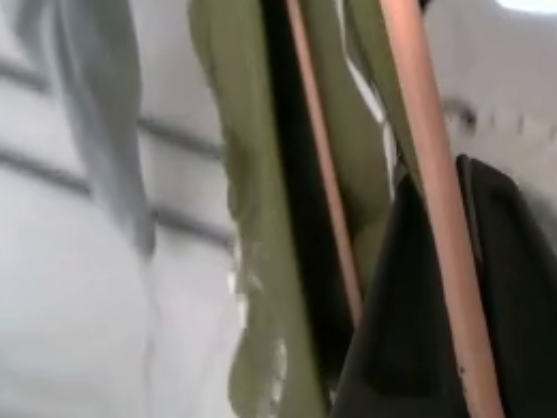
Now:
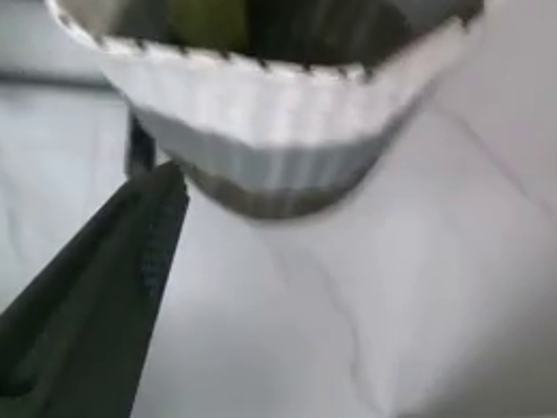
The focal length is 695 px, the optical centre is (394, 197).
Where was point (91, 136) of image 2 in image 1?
[224, 290]
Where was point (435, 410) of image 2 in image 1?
out of view
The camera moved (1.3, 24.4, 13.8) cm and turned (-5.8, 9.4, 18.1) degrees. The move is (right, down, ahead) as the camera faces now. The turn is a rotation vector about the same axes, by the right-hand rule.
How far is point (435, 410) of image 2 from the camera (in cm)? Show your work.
Match in image 1: out of view, so can't triangulate
Depth by eye: about 103.1 cm
